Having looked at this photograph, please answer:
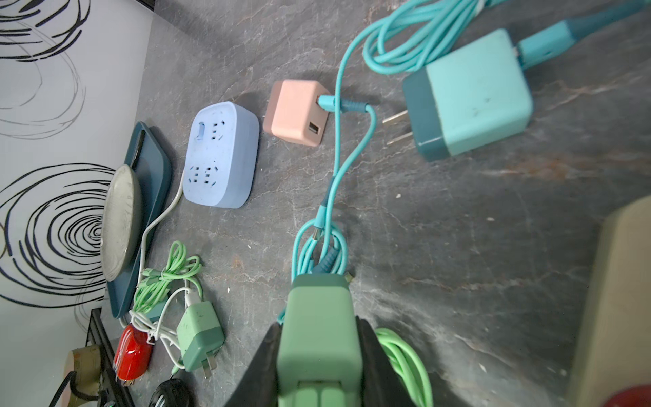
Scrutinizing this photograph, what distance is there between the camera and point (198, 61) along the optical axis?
0.345 m

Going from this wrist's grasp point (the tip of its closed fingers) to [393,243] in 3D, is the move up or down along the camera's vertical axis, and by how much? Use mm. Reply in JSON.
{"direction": "up", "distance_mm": 27}

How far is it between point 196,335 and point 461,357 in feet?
0.716

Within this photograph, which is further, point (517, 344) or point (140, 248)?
point (140, 248)

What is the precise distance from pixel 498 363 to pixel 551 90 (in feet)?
0.391

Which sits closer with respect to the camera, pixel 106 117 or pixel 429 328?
pixel 429 328

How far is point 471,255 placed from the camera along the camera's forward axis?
115mm

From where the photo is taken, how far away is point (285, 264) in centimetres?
19.2

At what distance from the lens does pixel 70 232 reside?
520 millimetres

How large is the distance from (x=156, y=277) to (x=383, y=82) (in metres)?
0.316

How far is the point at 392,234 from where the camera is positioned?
141 mm

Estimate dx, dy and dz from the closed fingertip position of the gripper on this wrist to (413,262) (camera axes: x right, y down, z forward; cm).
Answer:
(5.5, -1.8, 3.7)

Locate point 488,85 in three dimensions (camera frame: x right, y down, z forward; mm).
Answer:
(72, -46, 96)

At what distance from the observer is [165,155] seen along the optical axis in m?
0.364

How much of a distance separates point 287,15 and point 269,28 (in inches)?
1.06

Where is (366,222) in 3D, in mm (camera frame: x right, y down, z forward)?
(32, 13, 152)

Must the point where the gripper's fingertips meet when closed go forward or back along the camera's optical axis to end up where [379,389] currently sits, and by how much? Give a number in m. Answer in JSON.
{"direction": "back", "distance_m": 0.034}

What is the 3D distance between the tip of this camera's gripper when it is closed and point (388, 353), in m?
0.056

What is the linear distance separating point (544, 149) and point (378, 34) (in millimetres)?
97

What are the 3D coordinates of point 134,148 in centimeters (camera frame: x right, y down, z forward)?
(-38.4, -10.4, 47.4)

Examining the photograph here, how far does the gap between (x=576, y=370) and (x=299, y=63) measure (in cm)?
24.6

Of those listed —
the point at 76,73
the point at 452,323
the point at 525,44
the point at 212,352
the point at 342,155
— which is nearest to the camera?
the point at 525,44

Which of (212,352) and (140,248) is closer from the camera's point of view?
(212,352)

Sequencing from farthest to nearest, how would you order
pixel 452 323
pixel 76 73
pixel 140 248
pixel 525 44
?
1. pixel 76 73
2. pixel 140 248
3. pixel 452 323
4. pixel 525 44

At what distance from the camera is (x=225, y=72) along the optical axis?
291mm

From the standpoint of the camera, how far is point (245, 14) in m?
0.275

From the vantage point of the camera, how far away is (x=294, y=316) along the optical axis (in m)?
0.080
